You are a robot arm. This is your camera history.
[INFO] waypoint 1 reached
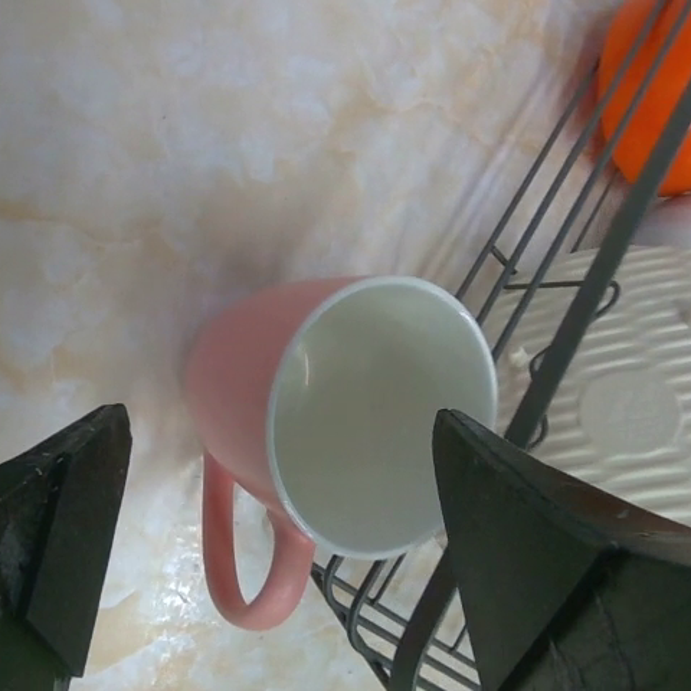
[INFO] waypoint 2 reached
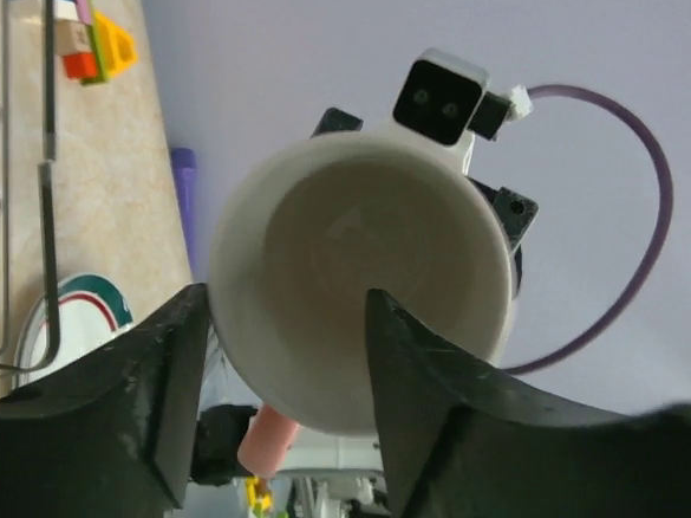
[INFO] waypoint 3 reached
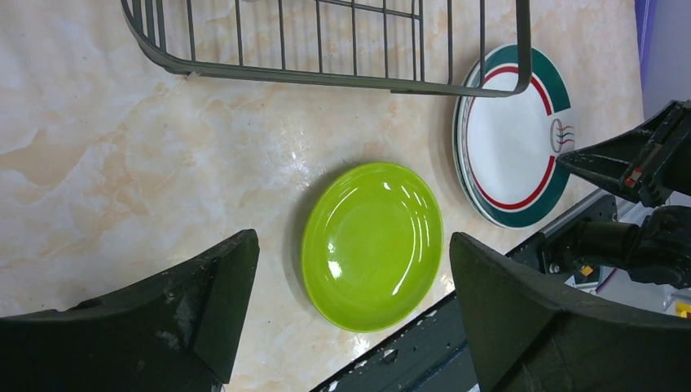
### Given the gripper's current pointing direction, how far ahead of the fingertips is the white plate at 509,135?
23.2 centimeters.

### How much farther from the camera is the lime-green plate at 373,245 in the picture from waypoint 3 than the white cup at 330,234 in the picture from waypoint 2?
15.5 centimeters.

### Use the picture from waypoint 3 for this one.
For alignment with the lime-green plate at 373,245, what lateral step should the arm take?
2.0 centimeters to the right.

